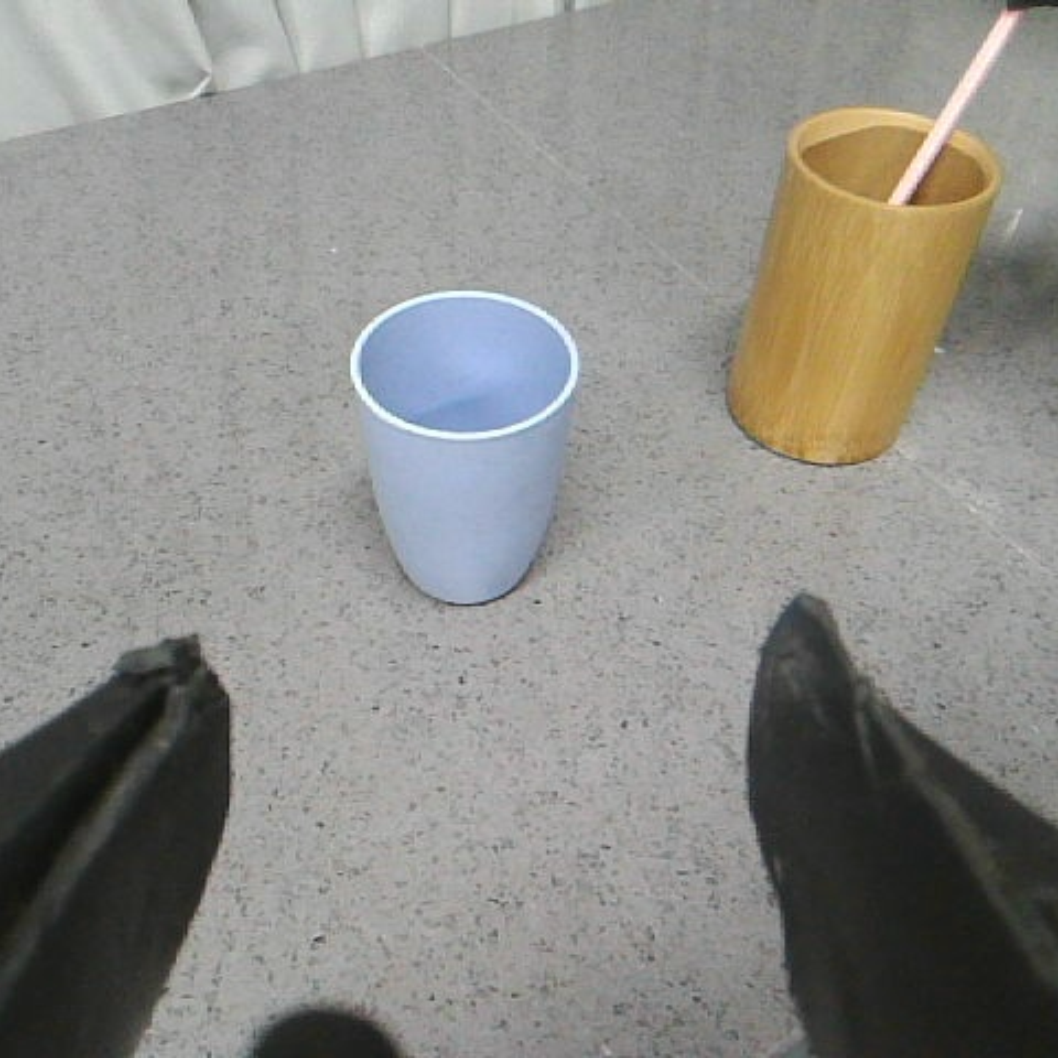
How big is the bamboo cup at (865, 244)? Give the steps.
Real size: about 15.0 cm
Opposite edges: (795, 457), (909, 114)
Size in the image = sqrt((909 - 795)^2 + (457 - 114)^2) = 361 px
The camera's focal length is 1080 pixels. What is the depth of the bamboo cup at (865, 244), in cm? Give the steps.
Distance from the camera = focal length * real size / size in the image = 1080 * 15.0 / 361 = 44.9 cm
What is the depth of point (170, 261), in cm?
58.7
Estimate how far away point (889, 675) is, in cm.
41.0
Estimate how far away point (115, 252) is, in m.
0.59
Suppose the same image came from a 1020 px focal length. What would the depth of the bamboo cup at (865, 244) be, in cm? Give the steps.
Distance from the camera = focal length * real size / size in the image = 1020 * 15.0 / 361 = 42.4 cm
